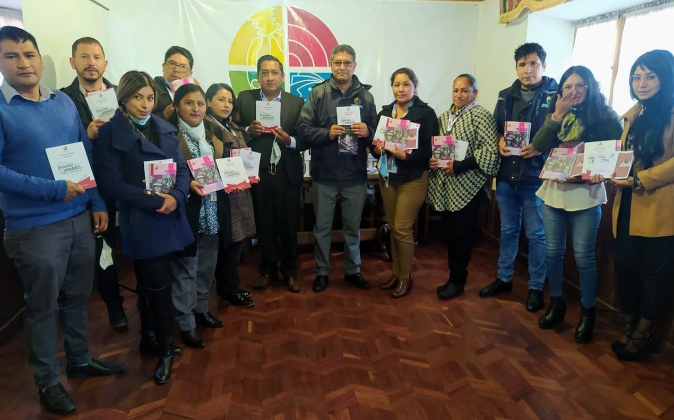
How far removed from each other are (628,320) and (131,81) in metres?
2.82

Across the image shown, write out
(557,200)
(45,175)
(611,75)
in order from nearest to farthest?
(45,175)
(557,200)
(611,75)

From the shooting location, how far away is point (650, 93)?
2004 millimetres

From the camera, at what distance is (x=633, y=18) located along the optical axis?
10.1 feet

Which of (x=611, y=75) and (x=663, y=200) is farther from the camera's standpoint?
(x=611, y=75)

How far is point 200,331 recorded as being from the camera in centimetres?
250

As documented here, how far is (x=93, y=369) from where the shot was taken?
6.75 feet

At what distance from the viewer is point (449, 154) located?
8.92ft

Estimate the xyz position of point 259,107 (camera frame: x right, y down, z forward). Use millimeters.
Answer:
(-514, -677, 2719)

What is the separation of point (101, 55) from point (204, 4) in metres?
1.98

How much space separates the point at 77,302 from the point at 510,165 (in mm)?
2585

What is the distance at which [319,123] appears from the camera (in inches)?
114

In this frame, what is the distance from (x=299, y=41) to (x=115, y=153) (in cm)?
288

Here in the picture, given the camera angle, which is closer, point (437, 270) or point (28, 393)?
point (28, 393)

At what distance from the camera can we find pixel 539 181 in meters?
2.63

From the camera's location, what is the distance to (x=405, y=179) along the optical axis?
280cm

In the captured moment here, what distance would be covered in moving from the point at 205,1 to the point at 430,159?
9.33ft

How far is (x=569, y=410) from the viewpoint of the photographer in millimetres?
1850

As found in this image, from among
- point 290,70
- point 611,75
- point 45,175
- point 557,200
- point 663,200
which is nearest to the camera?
point 45,175

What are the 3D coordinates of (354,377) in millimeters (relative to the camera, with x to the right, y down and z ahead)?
(90, 849, 2090)

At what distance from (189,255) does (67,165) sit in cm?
70

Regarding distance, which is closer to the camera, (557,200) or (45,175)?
(45,175)

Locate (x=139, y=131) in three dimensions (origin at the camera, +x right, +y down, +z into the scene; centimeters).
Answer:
(-90, -36, 188)
